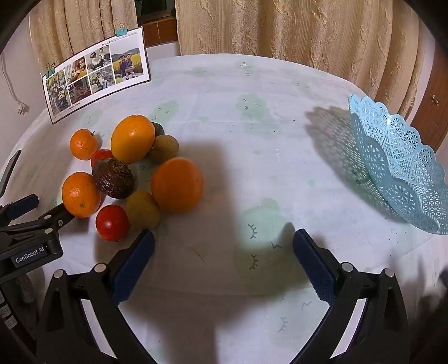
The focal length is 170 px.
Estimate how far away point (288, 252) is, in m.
0.106
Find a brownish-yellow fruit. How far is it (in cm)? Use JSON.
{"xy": [165, 147], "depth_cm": 14.4}
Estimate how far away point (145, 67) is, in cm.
28.8
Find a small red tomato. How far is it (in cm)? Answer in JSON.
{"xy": [112, 223], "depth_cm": 9.8}
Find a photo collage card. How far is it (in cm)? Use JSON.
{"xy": [114, 65], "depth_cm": 25.7}
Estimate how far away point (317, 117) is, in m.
0.209
